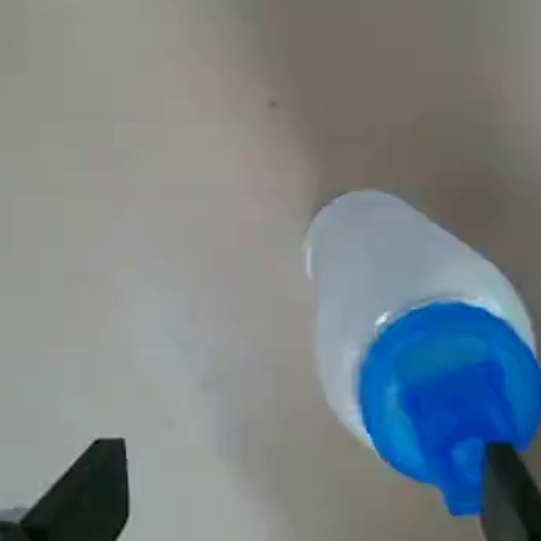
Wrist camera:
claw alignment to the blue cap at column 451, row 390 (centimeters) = right 4.0 and up 0.9
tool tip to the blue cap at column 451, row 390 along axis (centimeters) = 2.2
